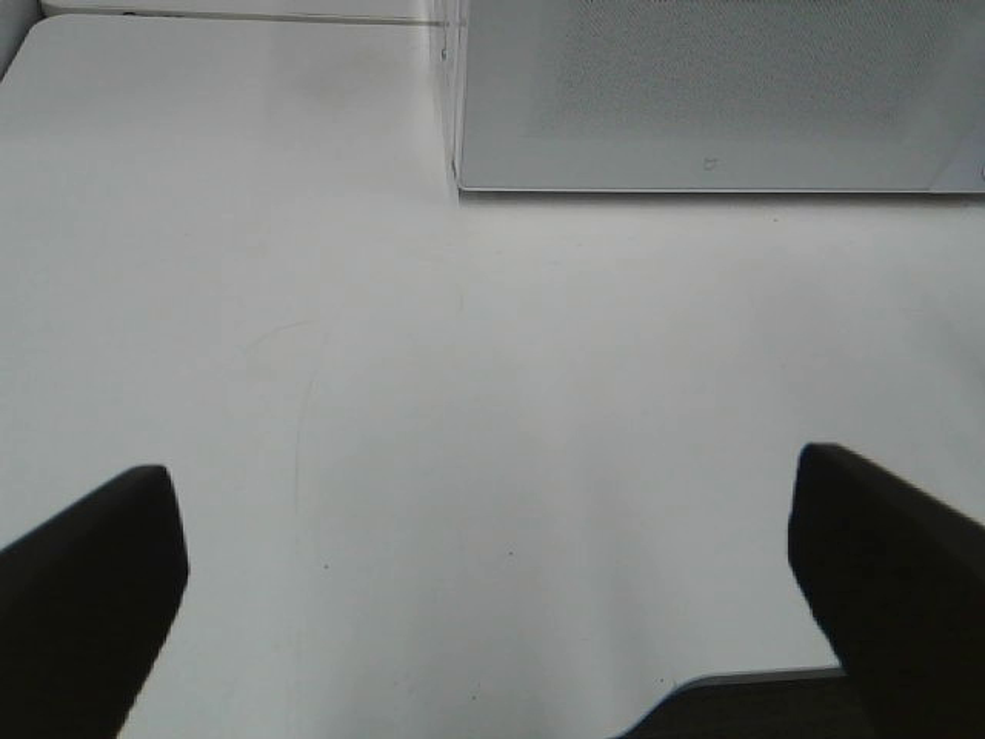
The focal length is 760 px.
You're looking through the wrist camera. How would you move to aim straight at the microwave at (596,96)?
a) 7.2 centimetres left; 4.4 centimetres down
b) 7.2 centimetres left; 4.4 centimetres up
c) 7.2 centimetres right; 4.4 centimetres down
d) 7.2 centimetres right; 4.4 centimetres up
d
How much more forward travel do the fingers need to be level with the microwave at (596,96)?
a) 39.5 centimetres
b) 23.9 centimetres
a
